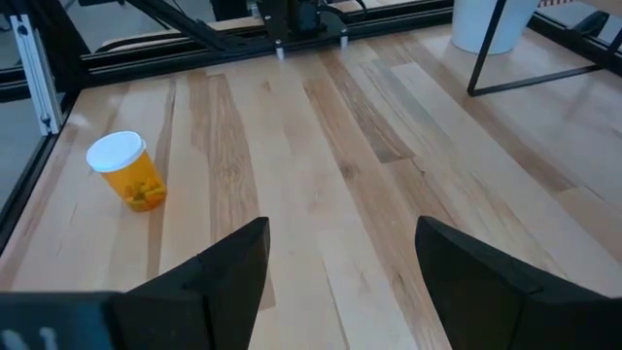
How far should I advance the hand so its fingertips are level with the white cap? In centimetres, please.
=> 16.3 cm
